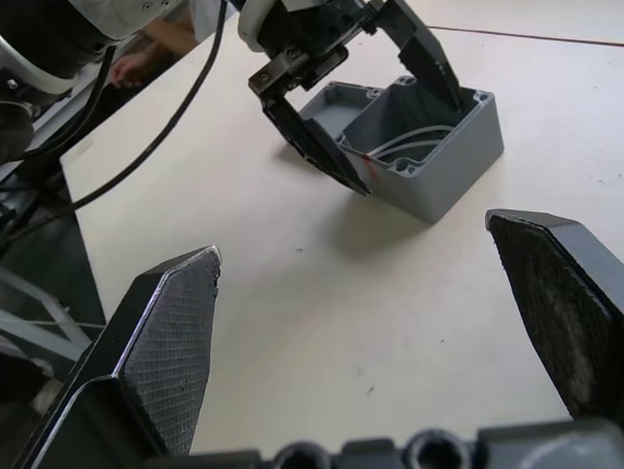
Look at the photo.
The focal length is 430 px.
sensor-to-surface at [454, 356] distance: 198 mm
nearest pick (the surface at [567, 229], the surface at [254, 10]): The surface at [567, 229]
the surface at [113, 353] distance from lens: 64 mm
